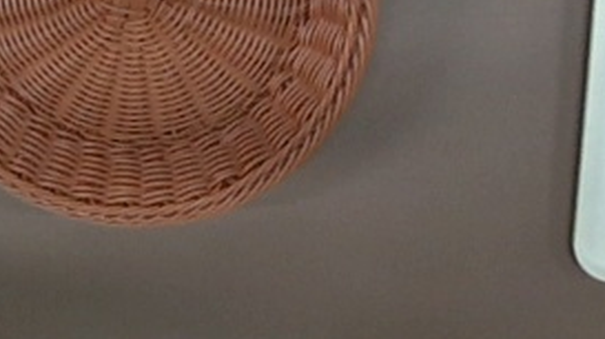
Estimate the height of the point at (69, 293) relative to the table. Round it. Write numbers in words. Zero centimetres.
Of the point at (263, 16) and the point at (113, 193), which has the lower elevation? The point at (263, 16).
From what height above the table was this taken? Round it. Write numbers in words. Fifty-five centimetres.
